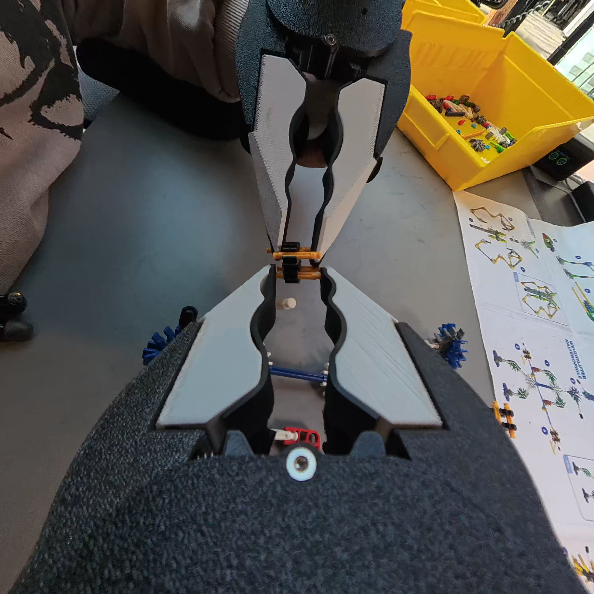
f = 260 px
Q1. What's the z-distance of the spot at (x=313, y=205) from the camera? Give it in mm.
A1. 268

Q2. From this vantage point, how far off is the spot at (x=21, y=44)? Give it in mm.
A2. 149

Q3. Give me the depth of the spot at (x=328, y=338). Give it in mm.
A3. 210

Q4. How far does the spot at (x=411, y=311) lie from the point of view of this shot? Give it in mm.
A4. 247

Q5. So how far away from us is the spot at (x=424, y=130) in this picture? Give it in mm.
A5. 347

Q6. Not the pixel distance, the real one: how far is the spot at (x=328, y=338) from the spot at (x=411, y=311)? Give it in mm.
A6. 93

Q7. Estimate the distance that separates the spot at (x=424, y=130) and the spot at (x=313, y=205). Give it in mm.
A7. 215

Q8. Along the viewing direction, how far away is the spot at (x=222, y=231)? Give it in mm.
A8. 223

